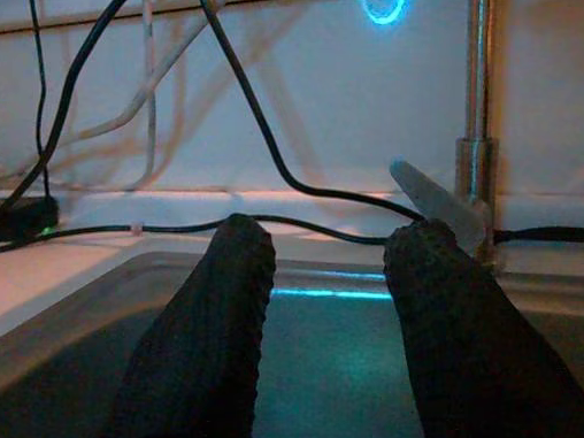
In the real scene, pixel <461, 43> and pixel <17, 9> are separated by 373 mm, point to point.
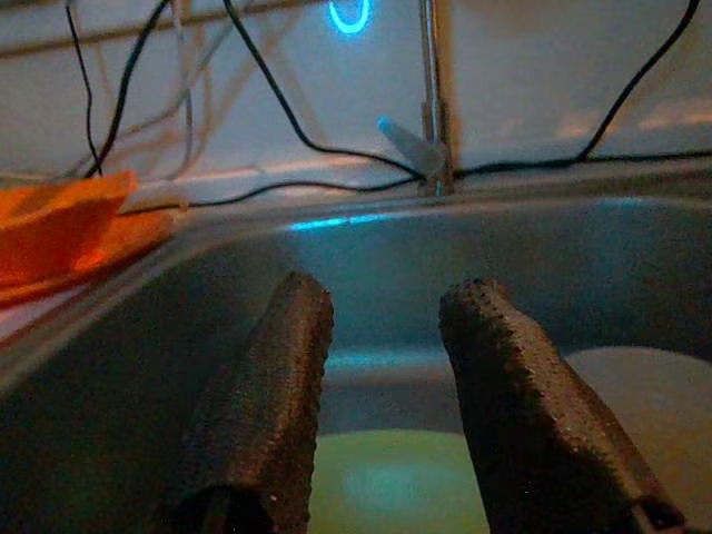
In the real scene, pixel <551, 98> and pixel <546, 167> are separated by 70 mm, point to point.
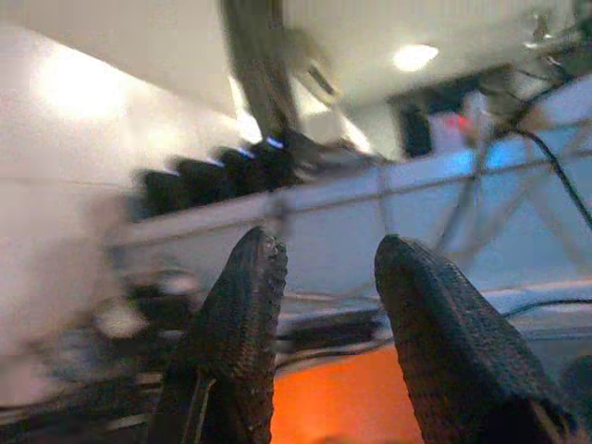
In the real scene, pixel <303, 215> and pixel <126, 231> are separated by 381 mm, point to point.
